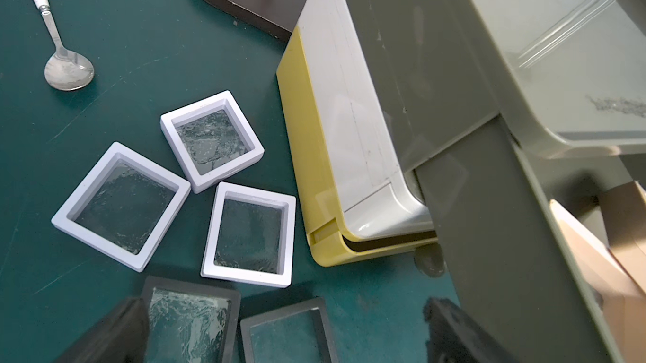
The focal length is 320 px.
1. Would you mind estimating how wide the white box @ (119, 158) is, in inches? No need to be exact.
3 in
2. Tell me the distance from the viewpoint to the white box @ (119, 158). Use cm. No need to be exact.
25 cm
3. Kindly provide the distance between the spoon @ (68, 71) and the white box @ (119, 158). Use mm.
87 mm
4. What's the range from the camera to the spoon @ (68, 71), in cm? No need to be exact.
27 cm
